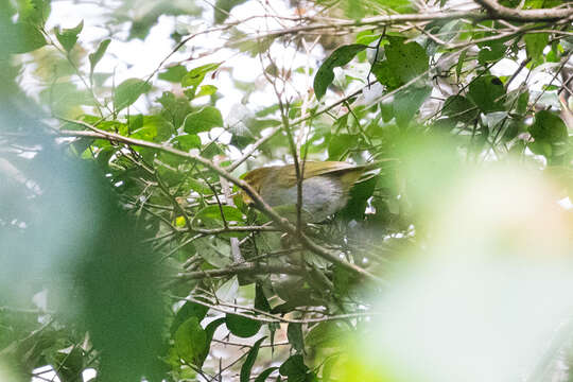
**the green leaf at (400, 63) how wide
I need it in centimeters. Round it. Leave out the unit.**
3

**Distance of the green leaf at (400, 63) from the lens in centimeters? Round it. Leave out the unit.**
51

